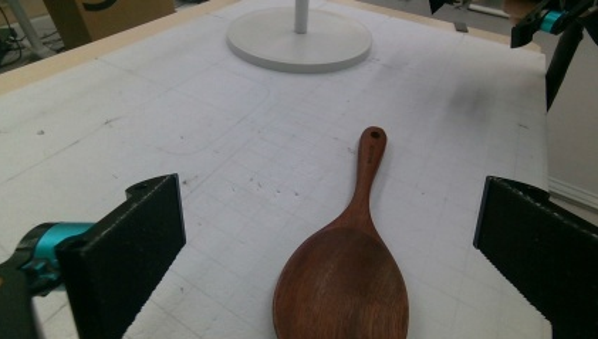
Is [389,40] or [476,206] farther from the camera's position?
[389,40]

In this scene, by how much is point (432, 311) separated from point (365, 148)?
0.450 feet

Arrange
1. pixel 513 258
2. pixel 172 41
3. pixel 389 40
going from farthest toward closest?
pixel 389 40, pixel 172 41, pixel 513 258

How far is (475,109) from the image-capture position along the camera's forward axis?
1.162 feet

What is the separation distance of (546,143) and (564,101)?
5.560ft

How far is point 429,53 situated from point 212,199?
0.393 meters

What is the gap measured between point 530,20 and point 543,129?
0.137 meters

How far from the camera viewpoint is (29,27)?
1679 millimetres

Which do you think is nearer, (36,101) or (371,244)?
(371,244)

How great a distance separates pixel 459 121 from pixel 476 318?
22.0 centimetres

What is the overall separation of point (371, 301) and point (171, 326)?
0.366 feet

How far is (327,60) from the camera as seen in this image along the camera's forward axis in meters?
0.388

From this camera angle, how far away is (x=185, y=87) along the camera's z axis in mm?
346

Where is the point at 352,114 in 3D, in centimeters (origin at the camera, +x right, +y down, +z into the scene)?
(5.8, -5.9, 33.1)

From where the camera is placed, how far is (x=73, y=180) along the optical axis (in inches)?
9.37

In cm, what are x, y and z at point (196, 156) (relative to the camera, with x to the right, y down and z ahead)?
(-8.8, -1.1, 26.6)

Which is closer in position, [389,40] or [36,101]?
[36,101]

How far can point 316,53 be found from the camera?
0.399 meters

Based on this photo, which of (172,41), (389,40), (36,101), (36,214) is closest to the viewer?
(36,214)

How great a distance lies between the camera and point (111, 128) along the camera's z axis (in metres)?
0.286

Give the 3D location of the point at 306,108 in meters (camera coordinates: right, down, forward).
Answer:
(0.007, -0.066, 0.332)

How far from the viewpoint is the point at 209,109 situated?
318mm

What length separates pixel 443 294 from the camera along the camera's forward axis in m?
0.191
